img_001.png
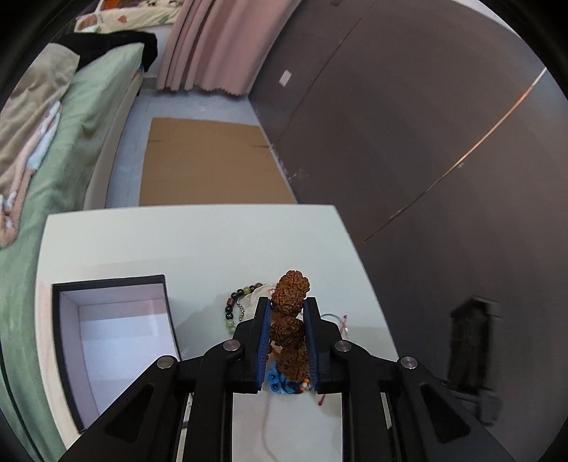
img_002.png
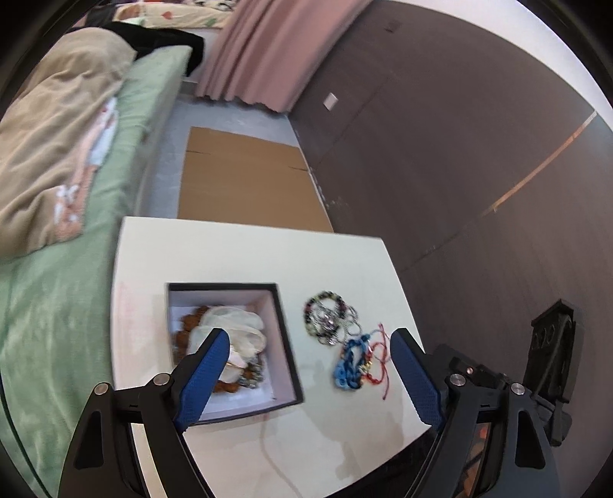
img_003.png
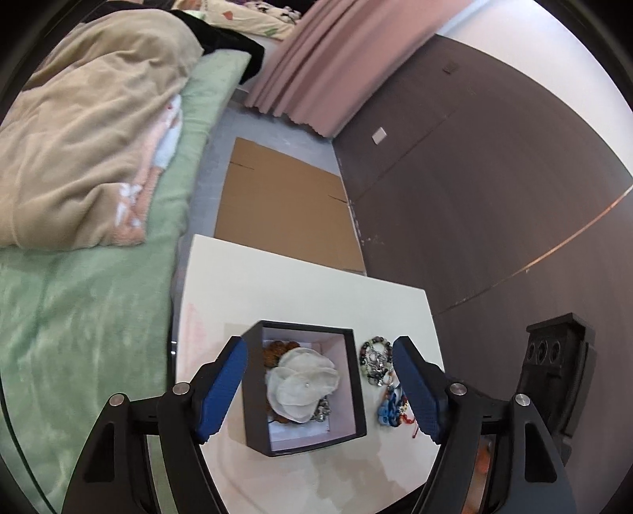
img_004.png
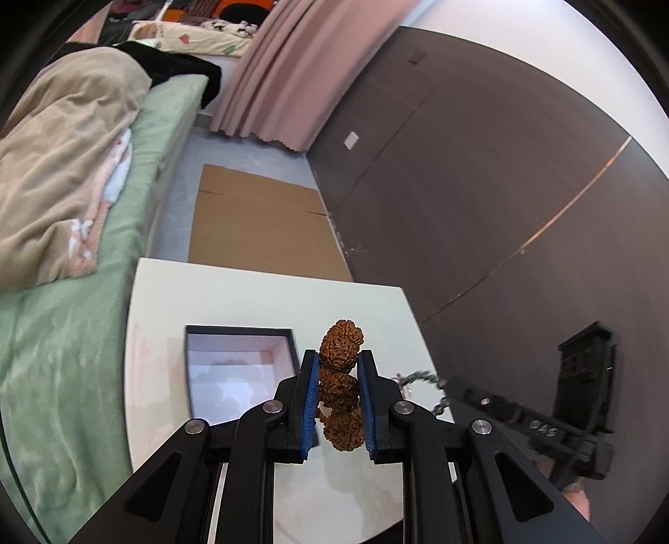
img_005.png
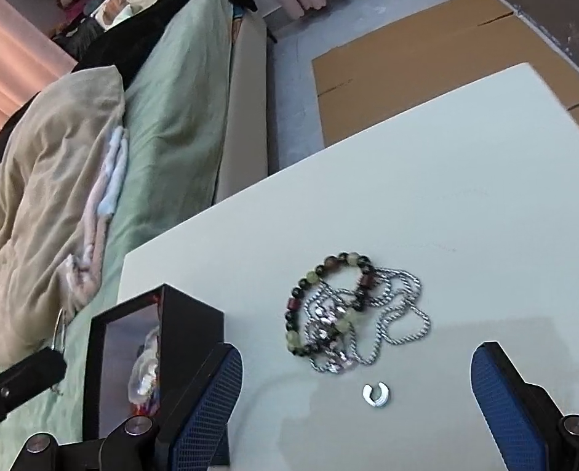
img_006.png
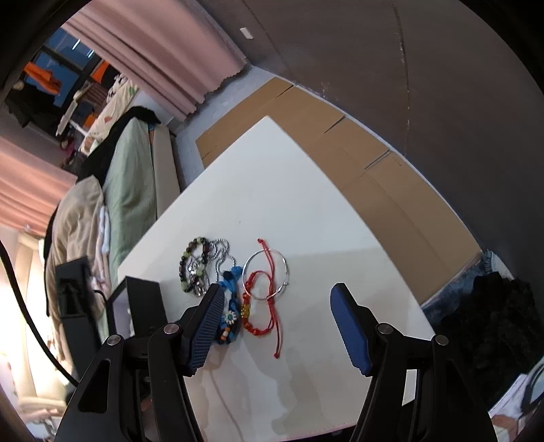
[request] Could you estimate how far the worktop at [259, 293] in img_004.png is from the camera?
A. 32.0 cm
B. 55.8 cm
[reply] A
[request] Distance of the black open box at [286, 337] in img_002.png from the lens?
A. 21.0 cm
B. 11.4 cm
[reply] A
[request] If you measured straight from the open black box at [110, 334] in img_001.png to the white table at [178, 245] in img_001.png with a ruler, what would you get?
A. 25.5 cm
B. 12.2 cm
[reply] B
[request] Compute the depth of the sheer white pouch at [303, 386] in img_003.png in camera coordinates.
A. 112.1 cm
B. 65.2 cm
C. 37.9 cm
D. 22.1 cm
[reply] D
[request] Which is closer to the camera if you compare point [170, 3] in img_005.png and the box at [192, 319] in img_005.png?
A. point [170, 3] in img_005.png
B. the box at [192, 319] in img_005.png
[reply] B
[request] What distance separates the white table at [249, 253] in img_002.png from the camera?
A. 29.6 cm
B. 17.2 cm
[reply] A
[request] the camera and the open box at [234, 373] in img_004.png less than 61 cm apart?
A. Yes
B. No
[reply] A
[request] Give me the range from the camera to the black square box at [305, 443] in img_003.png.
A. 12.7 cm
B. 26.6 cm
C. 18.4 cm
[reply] C
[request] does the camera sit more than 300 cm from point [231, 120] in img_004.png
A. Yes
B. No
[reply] B
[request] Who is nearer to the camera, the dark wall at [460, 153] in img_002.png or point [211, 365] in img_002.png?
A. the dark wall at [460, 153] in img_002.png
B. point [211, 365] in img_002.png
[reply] B
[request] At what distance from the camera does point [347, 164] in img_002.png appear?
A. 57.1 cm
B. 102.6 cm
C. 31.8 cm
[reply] B
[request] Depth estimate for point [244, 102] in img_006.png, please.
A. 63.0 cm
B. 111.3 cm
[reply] B
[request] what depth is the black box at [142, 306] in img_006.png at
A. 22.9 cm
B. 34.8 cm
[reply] A
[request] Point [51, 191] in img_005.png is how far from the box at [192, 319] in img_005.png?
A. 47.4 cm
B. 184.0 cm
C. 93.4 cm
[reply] A
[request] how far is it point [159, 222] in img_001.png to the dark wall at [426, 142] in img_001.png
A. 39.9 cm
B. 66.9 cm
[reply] B
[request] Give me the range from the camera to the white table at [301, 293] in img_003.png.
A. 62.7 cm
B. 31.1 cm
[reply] B
